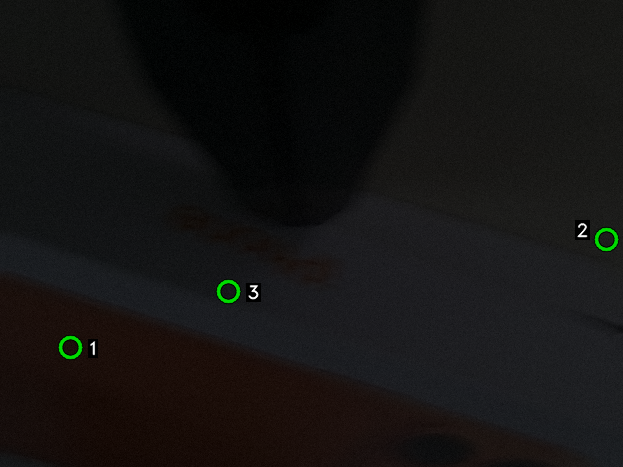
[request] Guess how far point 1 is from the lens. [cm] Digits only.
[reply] 9.9
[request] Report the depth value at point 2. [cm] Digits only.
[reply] 12.6
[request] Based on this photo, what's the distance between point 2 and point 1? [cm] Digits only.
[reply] 11.3
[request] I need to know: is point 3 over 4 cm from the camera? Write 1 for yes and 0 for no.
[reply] 1
